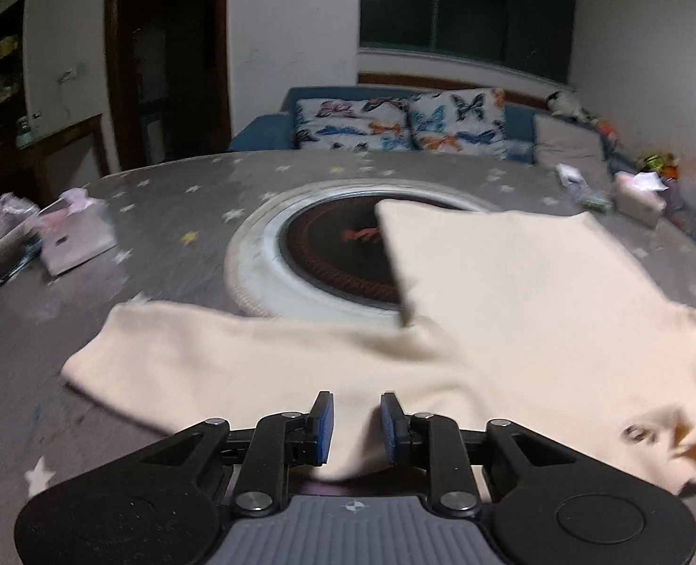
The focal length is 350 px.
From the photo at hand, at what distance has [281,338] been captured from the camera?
0.21 m

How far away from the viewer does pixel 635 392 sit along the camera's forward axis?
0.16m

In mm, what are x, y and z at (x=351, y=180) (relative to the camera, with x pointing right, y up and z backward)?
(4, 140, -467)

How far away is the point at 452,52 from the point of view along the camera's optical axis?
2388mm

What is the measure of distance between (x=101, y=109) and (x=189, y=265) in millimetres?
2433

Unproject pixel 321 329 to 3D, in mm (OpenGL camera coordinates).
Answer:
(-16, -29, -213)

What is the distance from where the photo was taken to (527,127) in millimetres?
1954

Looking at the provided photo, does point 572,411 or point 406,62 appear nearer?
point 572,411

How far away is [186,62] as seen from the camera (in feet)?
9.33

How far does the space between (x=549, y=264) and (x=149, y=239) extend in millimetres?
407

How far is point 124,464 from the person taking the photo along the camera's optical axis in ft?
0.20

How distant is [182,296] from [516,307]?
254 millimetres

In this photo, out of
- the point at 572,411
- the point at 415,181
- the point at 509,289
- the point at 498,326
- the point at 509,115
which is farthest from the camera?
the point at 509,115

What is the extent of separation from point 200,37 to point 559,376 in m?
3.97

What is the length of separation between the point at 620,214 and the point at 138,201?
76.4 cm

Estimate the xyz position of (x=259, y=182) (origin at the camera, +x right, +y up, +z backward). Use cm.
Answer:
(-12.2, 14.1, -46.6)

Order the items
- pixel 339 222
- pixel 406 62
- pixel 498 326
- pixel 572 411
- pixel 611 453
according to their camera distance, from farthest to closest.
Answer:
pixel 406 62
pixel 339 222
pixel 498 326
pixel 572 411
pixel 611 453

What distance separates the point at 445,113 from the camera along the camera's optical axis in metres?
1.82

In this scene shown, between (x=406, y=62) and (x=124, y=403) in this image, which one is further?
(x=406, y=62)

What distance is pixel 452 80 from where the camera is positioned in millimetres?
2245

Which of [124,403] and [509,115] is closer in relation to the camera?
[124,403]

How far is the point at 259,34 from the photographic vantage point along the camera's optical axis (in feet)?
5.50

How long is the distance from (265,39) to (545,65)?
245.1 cm
